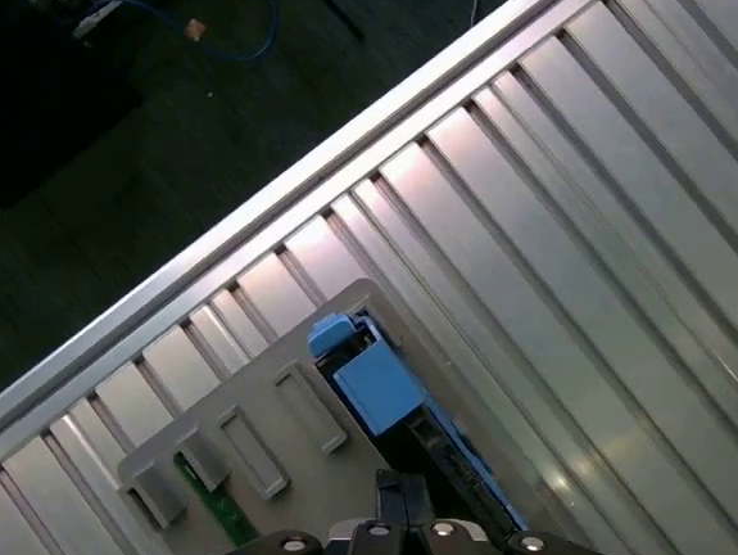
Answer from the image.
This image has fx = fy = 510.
Answer this for the image: the point at (x=194, y=495) closer to the camera than the point at (x=404, y=41)? Reply YES or NO. YES
Which sits further from the lens, the point at (x=186, y=154) or the point at (x=438, y=326)? The point at (x=186, y=154), it's more distant.
How far does the camera sit from the point at (x=415, y=184) in inches? 13.3 inches.
What's the 3D distance the point at (x=297, y=53) to the point at (x=415, y=184) in inches? Roughly 38.7 inches in a straight line.
Check whether the distance from the camera to the point at (x=26, y=328) exceeds 70 inches. Reply YES or NO. NO
Estimate the camera's range to the point at (x=297, y=53). Answer in inches. 46.5 inches from the camera.
